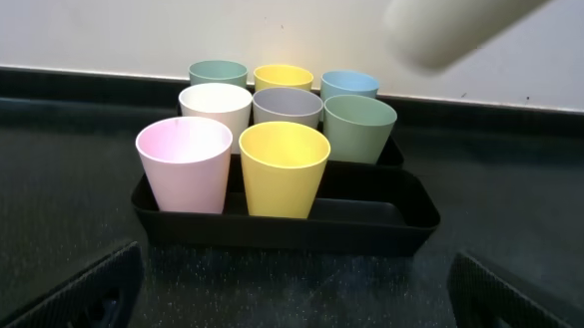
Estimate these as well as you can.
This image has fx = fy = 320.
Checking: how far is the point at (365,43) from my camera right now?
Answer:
52.1 centimetres.
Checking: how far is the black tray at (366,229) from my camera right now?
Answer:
27.6 centimetres.
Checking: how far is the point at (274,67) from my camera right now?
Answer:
49.3 centimetres.
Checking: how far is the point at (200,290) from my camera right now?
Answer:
25.1 centimetres.
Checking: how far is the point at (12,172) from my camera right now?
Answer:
34.8 centimetres.
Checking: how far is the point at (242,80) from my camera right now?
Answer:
42.9 centimetres.
